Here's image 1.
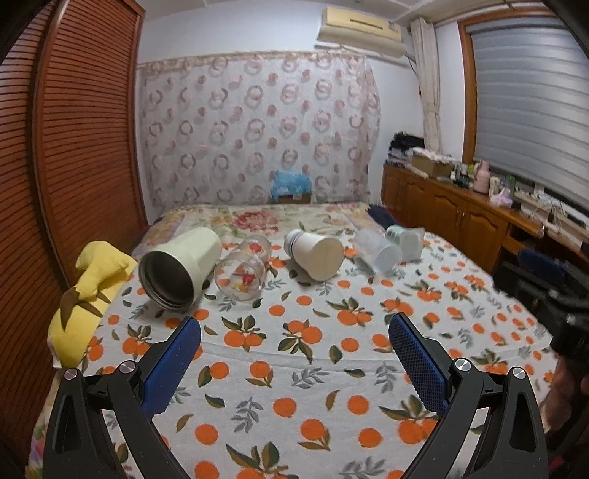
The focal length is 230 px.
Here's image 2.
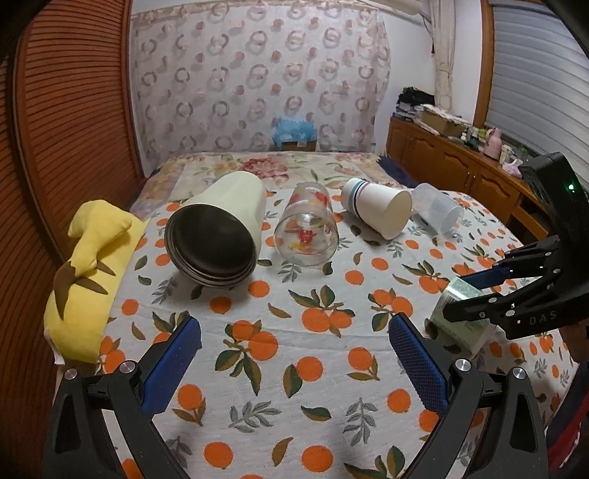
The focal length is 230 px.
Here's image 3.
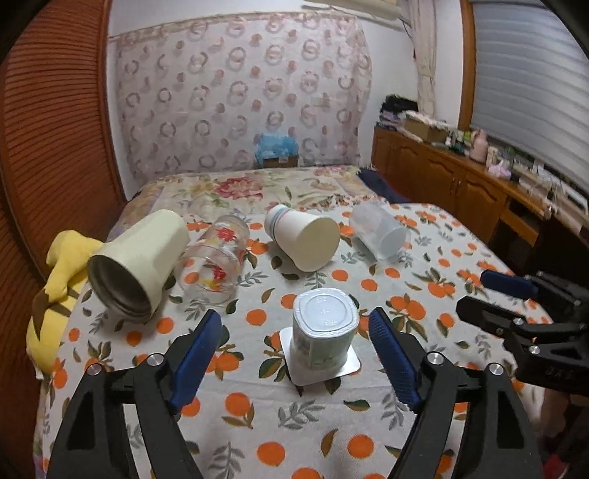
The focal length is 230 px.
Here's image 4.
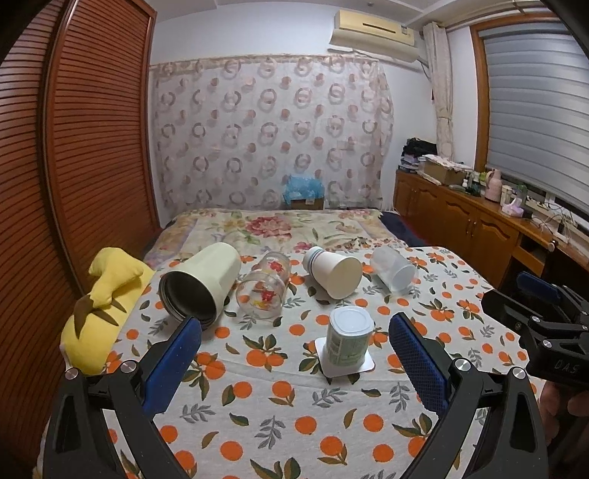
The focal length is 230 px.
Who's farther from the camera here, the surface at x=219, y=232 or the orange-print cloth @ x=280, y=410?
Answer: The surface at x=219, y=232 is deeper.
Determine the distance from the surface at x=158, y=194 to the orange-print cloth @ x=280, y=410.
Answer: I get 7.9 feet.
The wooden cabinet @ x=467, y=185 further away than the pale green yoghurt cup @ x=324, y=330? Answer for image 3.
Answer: yes
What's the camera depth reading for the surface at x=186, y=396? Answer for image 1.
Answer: It's 0.6 feet away.
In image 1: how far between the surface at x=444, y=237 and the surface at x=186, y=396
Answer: About 5.9 feet.
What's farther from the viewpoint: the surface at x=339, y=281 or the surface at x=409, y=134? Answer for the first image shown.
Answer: The surface at x=409, y=134 lies farther out.
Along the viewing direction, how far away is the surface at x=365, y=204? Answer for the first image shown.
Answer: It's 5.4 feet away.
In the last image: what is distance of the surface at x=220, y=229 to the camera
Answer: Depth: 4.1 feet.
